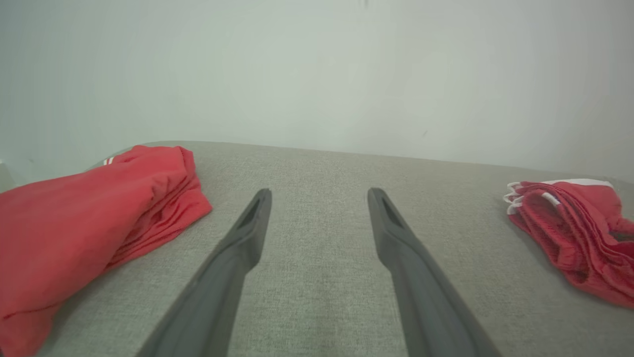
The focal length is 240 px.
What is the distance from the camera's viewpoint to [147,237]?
0.644ft

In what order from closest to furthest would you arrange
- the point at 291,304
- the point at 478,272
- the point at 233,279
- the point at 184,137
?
the point at 233,279
the point at 291,304
the point at 478,272
the point at 184,137

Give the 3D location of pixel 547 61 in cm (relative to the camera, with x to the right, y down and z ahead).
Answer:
(49.4, -23.7, 48.1)

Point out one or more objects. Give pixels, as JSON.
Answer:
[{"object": "folded garment", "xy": [584, 228]}]

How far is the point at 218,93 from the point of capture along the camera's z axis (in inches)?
20.49

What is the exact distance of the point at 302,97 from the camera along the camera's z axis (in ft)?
1.721

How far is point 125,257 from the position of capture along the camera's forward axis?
18.7cm

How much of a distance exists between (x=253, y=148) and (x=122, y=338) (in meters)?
0.288

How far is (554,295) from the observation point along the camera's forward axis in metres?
0.190

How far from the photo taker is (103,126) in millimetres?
555

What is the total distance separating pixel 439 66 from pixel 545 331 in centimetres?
47.8

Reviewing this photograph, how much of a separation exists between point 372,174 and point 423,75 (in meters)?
0.303

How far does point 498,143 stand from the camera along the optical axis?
0.571 metres

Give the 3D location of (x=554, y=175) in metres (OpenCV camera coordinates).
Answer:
(0.436, 0.006, 0.418)

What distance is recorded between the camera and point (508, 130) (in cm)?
55.5

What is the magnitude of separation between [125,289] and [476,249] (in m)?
0.300

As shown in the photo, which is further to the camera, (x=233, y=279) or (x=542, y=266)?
(x=542, y=266)

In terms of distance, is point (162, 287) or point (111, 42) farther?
point (111, 42)
